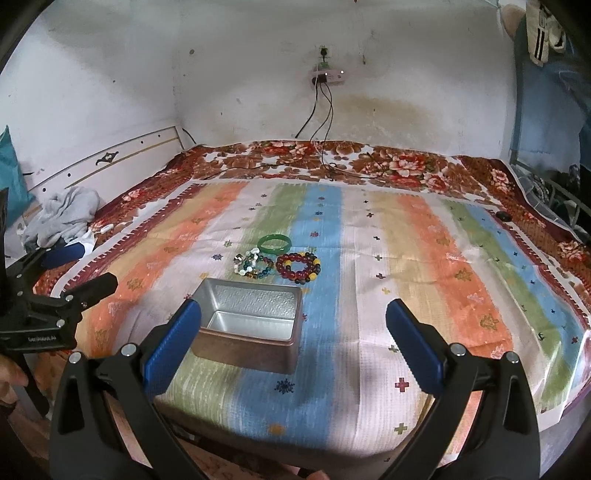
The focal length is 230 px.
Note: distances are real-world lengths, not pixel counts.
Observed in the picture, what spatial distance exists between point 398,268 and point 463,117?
1117 millimetres

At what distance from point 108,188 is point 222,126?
0.770 m

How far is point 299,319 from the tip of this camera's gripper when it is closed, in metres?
0.146

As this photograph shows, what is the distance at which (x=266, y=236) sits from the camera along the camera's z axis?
51.6cm

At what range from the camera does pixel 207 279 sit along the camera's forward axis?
12.02 inches

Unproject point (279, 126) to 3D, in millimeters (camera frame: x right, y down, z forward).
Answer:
(-90, -633, 1162)

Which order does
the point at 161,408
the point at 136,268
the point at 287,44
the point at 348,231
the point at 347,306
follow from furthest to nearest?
1. the point at 287,44
2. the point at 348,231
3. the point at 136,268
4. the point at 347,306
5. the point at 161,408

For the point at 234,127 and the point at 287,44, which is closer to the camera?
the point at 287,44

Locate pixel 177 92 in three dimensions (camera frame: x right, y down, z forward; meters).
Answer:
(-0.789, -0.980, 1.126)

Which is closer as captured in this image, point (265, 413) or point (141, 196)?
point (265, 413)

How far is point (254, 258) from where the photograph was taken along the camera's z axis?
0.441 metres

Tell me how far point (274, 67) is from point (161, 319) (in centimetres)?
126.9

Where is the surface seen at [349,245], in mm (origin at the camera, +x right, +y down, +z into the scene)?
(116, 13, 482)

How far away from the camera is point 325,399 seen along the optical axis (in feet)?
0.691

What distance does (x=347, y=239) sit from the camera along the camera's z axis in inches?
19.74

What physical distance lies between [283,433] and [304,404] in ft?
0.147

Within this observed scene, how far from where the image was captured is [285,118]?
1.131 metres

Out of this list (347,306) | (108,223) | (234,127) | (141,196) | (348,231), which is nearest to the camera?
(347,306)

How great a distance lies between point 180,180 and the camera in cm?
91.8

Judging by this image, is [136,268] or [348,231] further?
[348,231]

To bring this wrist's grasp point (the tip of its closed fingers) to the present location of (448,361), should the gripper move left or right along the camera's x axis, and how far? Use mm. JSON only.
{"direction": "right", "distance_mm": 53}

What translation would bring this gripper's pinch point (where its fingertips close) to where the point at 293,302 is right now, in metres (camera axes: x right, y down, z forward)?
(-0.004, 0.051, 0.174)

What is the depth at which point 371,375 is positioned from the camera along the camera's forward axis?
226 millimetres

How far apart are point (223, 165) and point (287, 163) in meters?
0.317

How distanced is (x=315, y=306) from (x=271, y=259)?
0.490 feet

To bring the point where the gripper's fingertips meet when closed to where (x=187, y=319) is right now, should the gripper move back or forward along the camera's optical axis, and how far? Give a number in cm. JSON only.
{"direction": "back", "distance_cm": 3.9}

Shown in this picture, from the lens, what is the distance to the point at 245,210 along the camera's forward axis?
2.098ft
